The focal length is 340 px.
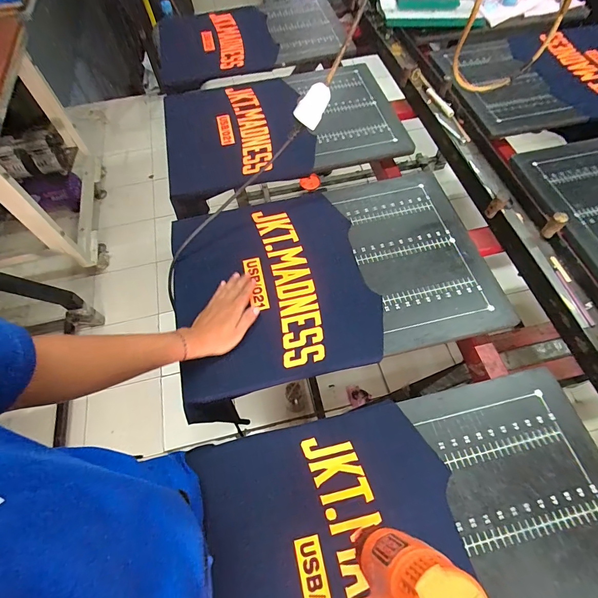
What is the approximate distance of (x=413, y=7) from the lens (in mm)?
1118

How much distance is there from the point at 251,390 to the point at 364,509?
9.61 inches

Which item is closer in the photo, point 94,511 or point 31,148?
point 94,511

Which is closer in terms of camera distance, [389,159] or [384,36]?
[389,159]

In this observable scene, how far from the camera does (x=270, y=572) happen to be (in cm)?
45.6

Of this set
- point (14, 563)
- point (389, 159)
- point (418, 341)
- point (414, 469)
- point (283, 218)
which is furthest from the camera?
point (389, 159)

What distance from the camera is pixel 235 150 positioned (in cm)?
90.0

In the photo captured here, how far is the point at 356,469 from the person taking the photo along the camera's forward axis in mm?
506

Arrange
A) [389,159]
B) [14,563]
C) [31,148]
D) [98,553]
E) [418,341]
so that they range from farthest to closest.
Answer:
[31,148], [389,159], [418,341], [98,553], [14,563]

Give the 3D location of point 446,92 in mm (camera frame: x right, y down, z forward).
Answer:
(394, -552, 913)

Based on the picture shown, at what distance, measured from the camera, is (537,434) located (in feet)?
1.706

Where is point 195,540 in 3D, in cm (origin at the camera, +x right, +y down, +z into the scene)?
(-11.3, 26.2, 37.2)

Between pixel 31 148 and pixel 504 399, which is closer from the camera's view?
pixel 504 399

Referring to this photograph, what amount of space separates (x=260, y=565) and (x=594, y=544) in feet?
1.453

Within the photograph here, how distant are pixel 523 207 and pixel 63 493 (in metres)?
0.879

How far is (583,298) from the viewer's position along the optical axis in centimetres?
62.7

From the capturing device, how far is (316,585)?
0.442m

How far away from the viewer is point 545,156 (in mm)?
818

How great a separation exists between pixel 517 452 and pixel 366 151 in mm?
722

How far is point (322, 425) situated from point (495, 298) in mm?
401

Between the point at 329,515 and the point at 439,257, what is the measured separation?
493 millimetres

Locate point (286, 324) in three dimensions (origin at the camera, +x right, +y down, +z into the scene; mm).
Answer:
(-23, 47, 624)

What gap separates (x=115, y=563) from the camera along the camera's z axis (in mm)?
269
